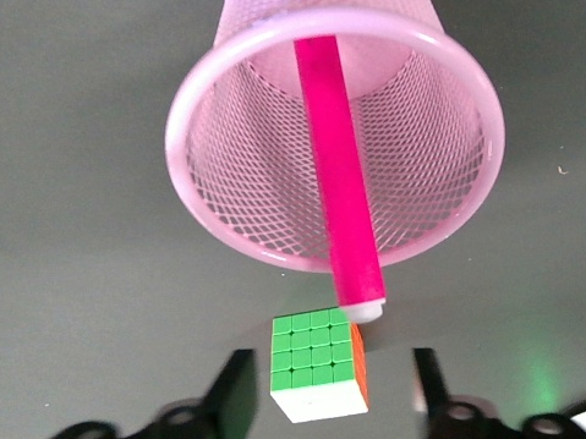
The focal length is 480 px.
The lateral offset of the pink marker near [359, 285] from the gripper fingertips is 0.9cm right.
To be aimed dead at the pink marker near [359, 285], I should move in my camera view up.
The lateral move that lines the hand up with the cube puzzle near [318, 362] is 2.2cm left.
